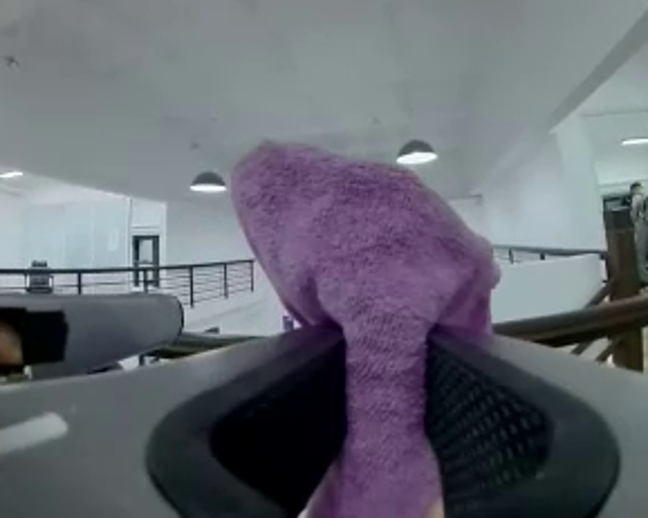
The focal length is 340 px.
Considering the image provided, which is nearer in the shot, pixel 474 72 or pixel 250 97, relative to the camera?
pixel 474 72

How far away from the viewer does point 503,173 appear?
15.903 ft

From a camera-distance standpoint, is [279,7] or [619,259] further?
[279,7]

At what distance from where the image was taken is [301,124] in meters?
5.725

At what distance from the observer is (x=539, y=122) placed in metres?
2.419

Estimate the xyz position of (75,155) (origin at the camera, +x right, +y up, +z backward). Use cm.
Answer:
(-351.0, 119.4, -416.9)

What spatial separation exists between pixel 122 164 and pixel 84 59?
1789 mm

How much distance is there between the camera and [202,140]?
6.317 meters

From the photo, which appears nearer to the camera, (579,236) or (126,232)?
(579,236)

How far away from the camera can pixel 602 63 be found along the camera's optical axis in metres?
1.289

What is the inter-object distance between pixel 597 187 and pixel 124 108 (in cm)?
632.6

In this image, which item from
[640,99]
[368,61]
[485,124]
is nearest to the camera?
[640,99]

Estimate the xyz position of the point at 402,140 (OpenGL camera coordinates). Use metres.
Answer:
(1.584, 2.403, -6.462)

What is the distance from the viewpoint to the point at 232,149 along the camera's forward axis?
6851 mm

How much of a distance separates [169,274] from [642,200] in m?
7.979

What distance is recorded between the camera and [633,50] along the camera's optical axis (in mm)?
1103

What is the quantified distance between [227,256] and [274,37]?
582.6 centimetres

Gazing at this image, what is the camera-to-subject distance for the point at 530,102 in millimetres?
2521

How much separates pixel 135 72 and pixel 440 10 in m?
4.027

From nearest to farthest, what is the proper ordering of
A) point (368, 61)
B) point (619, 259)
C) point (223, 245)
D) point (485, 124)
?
point (619, 259)
point (368, 61)
point (485, 124)
point (223, 245)

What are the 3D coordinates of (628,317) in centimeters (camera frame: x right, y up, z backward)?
(71.2, -19.2, -63.7)

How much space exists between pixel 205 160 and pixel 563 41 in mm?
6757

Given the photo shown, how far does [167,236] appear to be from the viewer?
20.987 ft
